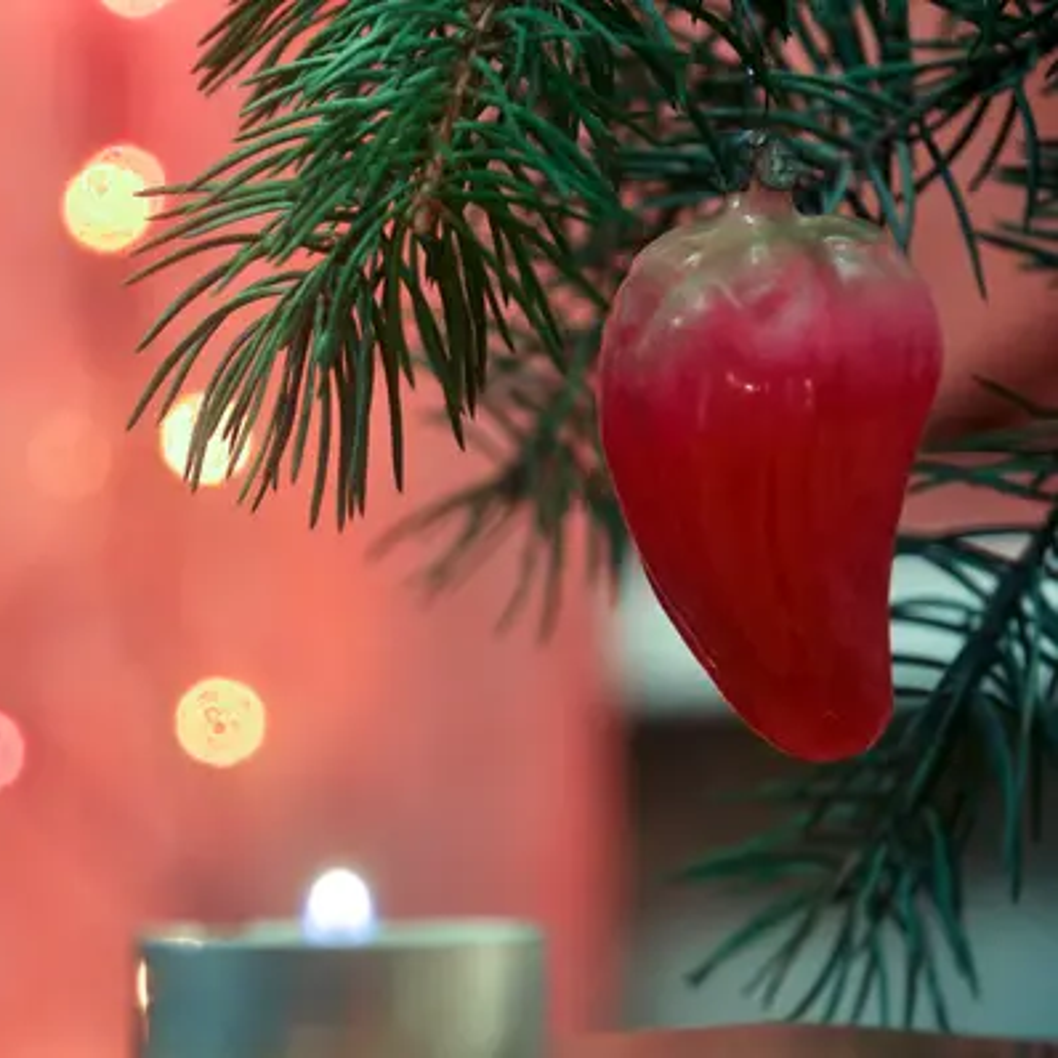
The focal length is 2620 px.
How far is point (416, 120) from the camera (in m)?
0.344
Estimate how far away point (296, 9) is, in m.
0.369
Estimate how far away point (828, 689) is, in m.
0.326
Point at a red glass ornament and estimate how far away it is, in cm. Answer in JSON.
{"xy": [772, 453], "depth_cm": 32.0}
